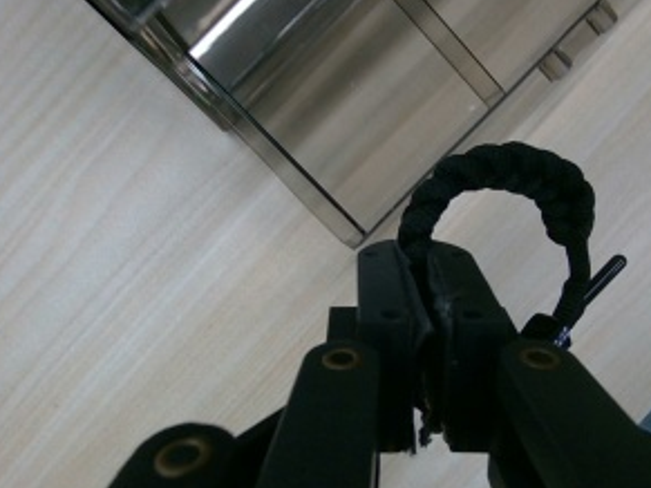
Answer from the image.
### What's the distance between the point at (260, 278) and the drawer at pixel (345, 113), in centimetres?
8.3 cm

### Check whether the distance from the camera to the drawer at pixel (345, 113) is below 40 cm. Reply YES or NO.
YES

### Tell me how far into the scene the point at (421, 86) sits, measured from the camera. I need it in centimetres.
21.9 cm

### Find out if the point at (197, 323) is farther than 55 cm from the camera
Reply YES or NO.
NO

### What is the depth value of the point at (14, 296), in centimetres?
22.0 cm

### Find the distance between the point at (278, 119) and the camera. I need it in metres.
0.219 m

